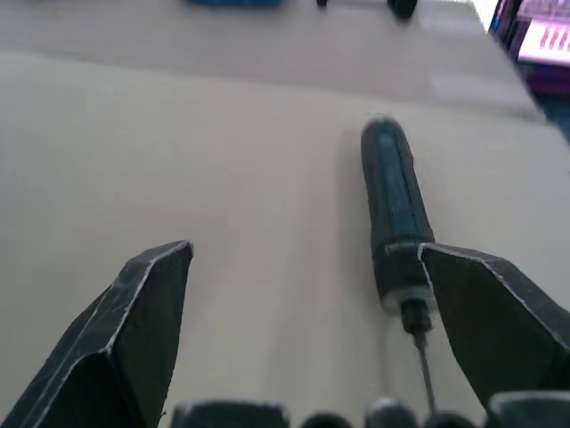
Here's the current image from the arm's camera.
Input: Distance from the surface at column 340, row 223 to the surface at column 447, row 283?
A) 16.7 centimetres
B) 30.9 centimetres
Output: A
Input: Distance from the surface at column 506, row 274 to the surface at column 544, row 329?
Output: 1.4 centimetres
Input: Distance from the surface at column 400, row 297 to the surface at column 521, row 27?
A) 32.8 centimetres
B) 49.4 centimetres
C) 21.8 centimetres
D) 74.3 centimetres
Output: D
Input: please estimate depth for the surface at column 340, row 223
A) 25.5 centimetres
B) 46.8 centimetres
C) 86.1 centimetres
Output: A
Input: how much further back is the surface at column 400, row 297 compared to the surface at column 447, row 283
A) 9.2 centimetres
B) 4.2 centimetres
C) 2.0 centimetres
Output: A
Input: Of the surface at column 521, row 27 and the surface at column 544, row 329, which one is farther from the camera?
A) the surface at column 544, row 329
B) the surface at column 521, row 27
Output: B
